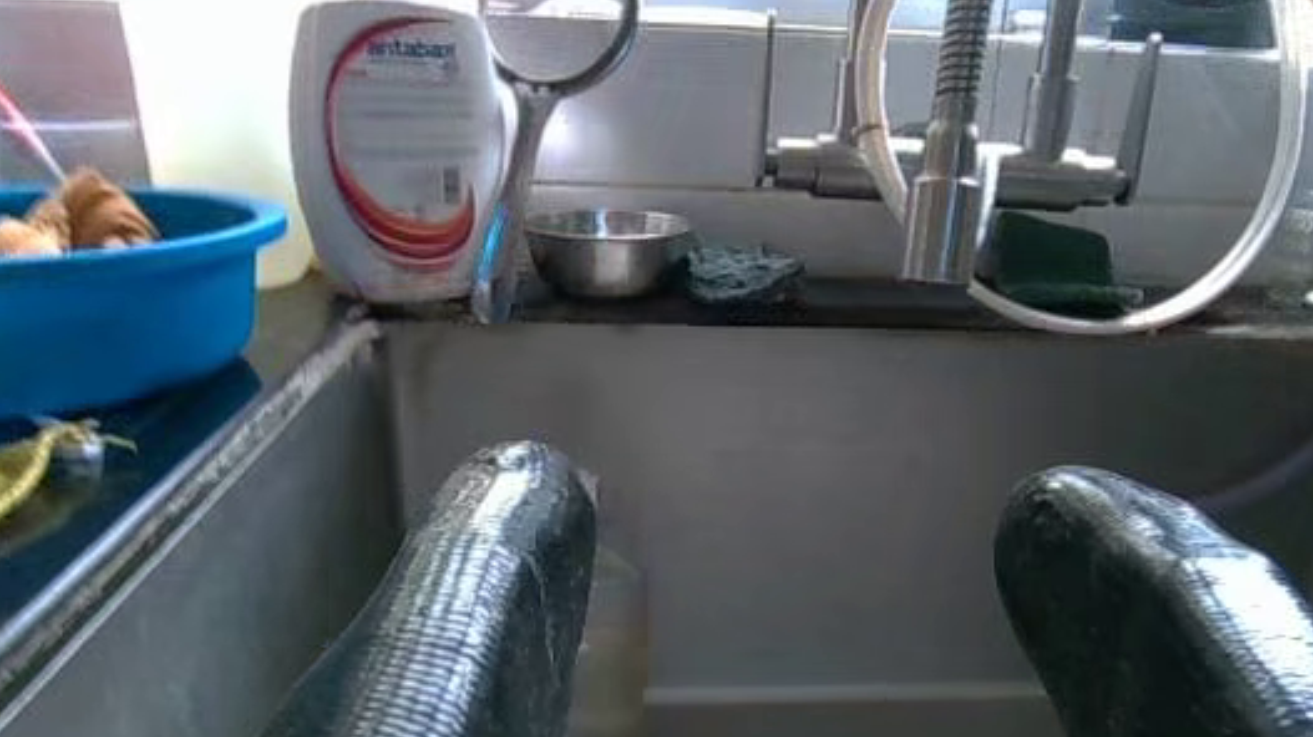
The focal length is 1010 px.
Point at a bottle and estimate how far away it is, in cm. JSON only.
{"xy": [404, 118], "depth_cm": 45.0}
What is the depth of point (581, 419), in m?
0.51
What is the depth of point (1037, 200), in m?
0.51
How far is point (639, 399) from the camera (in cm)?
50.7
